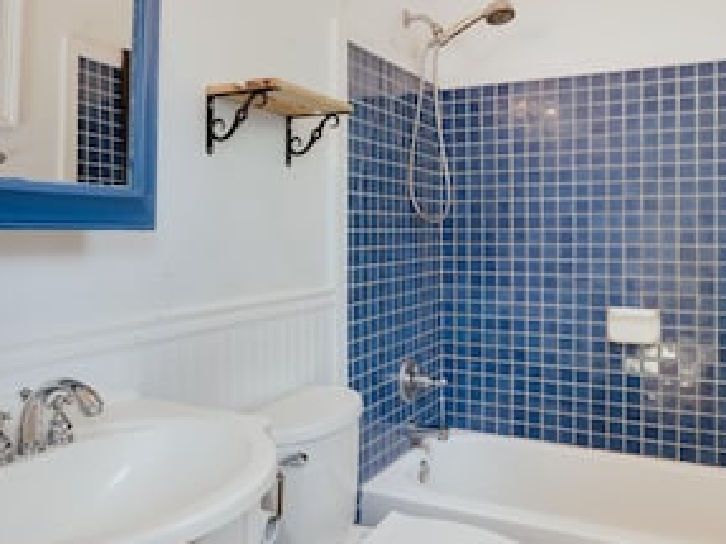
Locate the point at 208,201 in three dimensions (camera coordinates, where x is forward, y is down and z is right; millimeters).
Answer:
(1570, -168, -362)

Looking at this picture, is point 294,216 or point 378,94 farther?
point 378,94

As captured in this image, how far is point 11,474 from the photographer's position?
97 centimetres

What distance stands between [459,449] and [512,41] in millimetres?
1630

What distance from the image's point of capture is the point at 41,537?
38.7 inches

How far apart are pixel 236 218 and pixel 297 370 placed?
1.56 ft

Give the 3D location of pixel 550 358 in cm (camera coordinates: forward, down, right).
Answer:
(264, 33, 73)

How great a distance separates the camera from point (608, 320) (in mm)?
2509

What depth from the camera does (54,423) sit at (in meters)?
1.07

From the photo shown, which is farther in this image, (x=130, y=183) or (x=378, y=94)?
(x=378, y=94)

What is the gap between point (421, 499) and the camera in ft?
7.03

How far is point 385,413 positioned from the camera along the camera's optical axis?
7.74ft

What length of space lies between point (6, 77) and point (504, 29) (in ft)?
6.76

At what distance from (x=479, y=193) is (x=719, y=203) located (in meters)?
0.87

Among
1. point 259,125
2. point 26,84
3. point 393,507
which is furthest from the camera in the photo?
point 393,507

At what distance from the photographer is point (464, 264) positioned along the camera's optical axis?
2792 millimetres

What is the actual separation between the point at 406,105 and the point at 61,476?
6.09 feet

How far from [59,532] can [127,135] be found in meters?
0.70

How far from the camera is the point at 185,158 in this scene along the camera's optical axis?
1.49 meters

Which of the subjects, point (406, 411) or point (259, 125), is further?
point (406, 411)

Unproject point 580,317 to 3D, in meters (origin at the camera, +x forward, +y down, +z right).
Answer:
(2.59, 0.17, 0.83)

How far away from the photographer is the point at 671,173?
243 cm

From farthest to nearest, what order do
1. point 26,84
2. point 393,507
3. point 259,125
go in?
1. point 393,507
2. point 259,125
3. point 26,84
